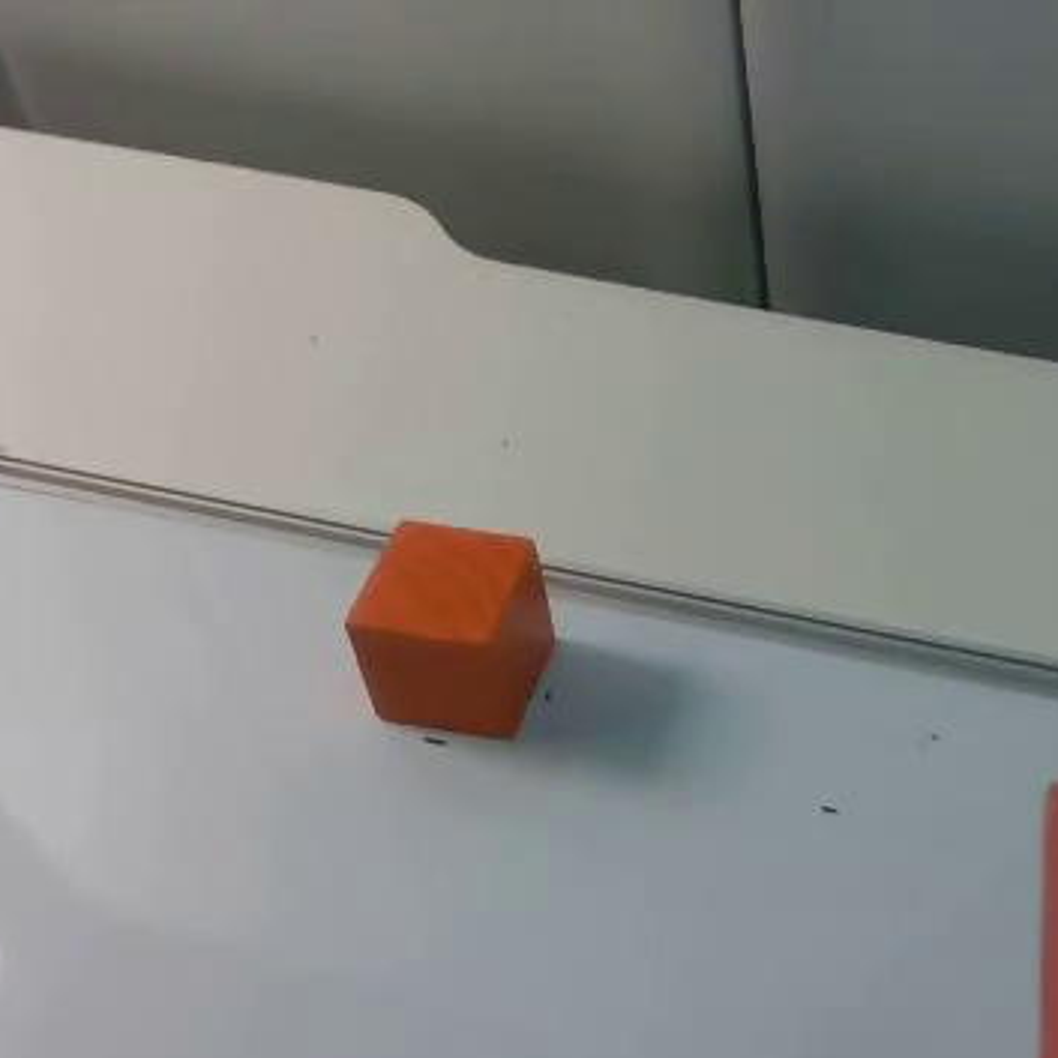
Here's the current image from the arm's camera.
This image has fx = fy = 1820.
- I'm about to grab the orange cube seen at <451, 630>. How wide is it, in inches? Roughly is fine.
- Around 3 inches across.
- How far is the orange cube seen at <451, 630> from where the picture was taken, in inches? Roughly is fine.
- 23 inches.
